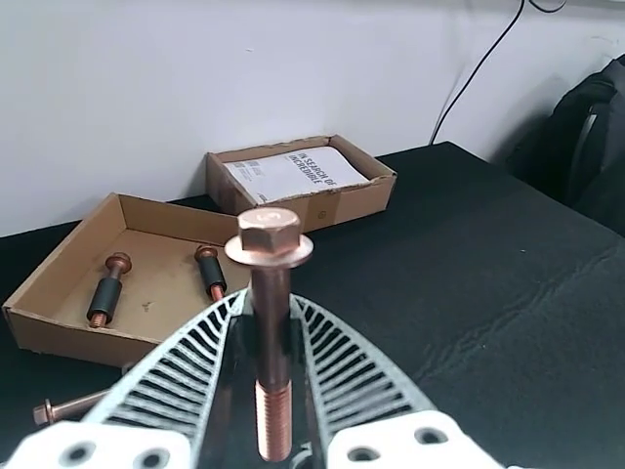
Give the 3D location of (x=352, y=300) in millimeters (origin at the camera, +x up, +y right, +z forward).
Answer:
(-72, 47, 449)

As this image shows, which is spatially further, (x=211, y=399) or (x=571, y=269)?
(x=571, y=269)

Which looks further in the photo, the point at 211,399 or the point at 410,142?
the point at 410,142

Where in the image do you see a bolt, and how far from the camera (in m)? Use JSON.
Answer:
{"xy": [270, 342], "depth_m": 0.124}

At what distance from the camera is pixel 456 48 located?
74.5 cm

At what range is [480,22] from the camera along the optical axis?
2.439 ft

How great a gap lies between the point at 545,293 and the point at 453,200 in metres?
0.213

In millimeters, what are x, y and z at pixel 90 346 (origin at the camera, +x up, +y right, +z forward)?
(-90, -167, 345)

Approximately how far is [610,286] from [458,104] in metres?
0.418

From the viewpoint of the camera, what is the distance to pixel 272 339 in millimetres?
124

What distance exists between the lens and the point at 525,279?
55.1 centimetres

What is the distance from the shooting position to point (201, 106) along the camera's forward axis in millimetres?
528

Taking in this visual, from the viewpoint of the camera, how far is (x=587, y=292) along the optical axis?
556 millimetres

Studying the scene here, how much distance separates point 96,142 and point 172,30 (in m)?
0.142

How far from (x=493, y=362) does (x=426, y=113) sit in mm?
509

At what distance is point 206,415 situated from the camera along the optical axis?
0.085 metres

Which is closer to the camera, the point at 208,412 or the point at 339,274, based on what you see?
the point at 208,412

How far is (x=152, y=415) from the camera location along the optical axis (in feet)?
0.278
